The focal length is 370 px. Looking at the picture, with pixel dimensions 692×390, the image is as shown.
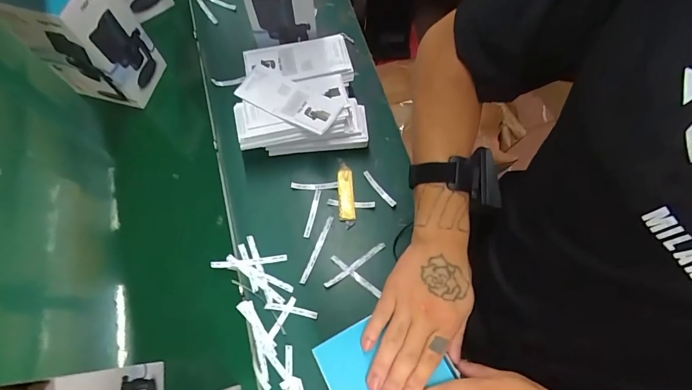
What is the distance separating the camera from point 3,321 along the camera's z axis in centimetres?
125.7

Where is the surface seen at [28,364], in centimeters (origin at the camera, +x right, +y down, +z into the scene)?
(-109.0, 58.3, 125.9)

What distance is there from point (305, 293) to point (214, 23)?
617 millimetres

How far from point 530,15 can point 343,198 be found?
423 mm

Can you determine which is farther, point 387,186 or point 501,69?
point 387,186

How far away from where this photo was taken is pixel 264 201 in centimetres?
67.7

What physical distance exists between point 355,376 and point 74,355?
5.217ft

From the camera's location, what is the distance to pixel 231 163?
25.72 inches

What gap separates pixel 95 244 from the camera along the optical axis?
1601mm

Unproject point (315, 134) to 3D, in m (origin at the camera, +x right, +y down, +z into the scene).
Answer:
(-0.051, -0.103, 0.624)

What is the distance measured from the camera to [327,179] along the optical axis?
699mm

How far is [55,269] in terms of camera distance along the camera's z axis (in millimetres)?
1449

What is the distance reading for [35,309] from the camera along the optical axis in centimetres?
136.1

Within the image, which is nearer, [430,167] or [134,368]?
[430,167]

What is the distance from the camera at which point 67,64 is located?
64.7 centimetres

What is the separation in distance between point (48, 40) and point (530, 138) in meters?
1.009

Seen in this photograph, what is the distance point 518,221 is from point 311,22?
0.508 meters

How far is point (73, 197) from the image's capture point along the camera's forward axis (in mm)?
1530

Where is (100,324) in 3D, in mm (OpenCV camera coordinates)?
(-1055, 558, 1576)

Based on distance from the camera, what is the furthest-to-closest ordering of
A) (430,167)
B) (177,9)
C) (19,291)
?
(19,291) → (177,9) → (430,167)

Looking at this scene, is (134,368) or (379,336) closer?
(379,336)

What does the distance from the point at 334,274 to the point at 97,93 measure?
59.0 cm

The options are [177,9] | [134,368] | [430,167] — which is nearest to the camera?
[430,167]
